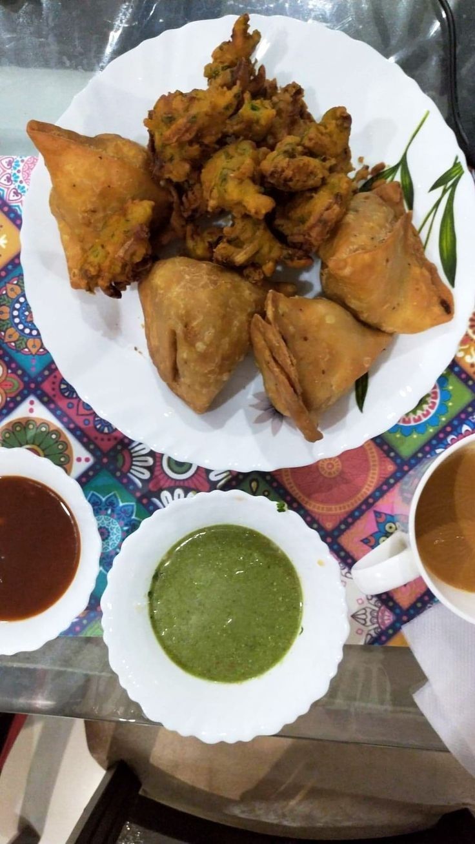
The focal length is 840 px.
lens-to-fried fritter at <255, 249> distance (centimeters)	42
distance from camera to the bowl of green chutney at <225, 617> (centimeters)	46
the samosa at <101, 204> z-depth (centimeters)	43
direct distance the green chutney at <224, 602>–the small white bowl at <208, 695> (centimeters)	5
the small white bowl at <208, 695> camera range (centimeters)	45
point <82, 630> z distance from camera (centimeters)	48
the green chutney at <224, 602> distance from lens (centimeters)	46
